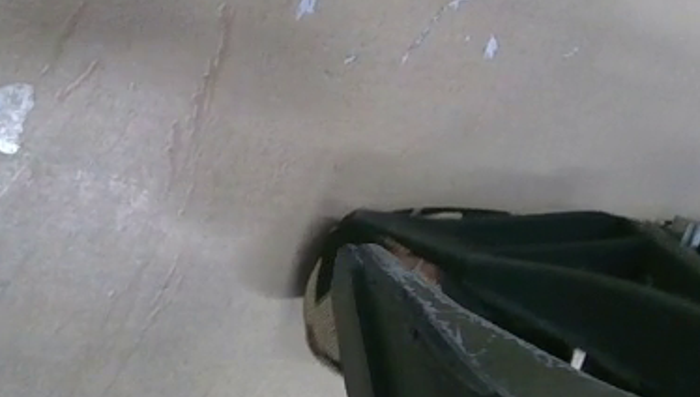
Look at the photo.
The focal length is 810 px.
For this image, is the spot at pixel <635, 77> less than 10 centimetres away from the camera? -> nope
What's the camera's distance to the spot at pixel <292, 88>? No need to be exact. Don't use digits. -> twenty-two centimetres
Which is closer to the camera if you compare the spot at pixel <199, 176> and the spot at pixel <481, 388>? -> the spot at pixel <481, 388>
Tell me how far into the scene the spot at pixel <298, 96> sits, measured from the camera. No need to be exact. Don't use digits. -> twenty-two centimetres
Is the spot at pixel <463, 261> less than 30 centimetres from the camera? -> yep
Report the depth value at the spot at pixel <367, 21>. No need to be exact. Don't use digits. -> twenty-three centimetres
